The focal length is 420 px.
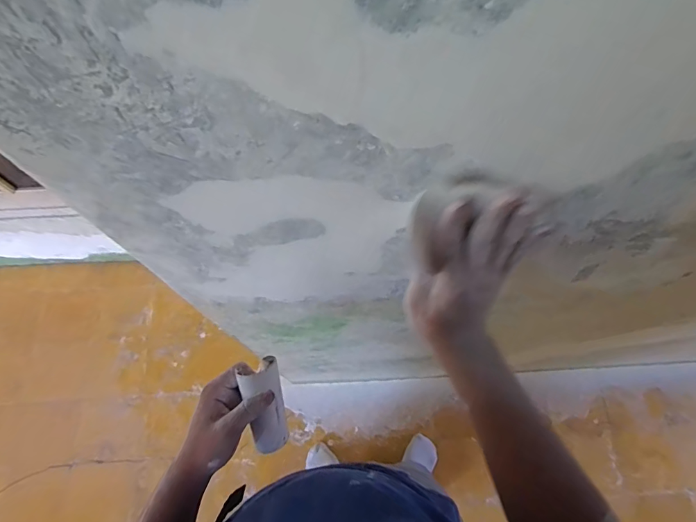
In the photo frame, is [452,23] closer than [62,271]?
Yes

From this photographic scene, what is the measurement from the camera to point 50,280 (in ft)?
5.279

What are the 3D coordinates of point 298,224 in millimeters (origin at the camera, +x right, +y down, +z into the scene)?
(-38, -28, 328)

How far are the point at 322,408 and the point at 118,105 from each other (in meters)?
1.412

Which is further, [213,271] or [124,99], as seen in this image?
[213,271]

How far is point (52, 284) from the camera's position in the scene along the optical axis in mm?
1601

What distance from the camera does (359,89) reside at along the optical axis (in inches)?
7.85

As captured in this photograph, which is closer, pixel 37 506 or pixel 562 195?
pixel 562 195

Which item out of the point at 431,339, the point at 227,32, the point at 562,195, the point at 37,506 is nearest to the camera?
the point at 227,32

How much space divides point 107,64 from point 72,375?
66.74 inches

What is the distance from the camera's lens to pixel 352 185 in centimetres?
28.2

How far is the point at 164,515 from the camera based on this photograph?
0.411 metres

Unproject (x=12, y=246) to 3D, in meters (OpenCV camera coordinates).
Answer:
(-1.185, -0.050, 1.493)

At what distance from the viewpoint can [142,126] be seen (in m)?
0.216

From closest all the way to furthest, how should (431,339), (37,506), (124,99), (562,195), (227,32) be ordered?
1. (227,32)
2. (124,99)
3. (562,195)
4. (431,339)
5. (37,506)

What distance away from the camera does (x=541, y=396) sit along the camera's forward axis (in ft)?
4.550

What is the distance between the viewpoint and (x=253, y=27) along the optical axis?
0.544ft

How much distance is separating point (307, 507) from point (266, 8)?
384 millimetres

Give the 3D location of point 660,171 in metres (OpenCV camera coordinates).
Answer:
(0.214, -0.061, 0.287)

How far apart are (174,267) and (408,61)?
30.1 centimetres

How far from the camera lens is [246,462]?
137.9 cm

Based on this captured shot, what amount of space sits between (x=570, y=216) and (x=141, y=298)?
1.549 m

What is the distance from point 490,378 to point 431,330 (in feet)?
0.244
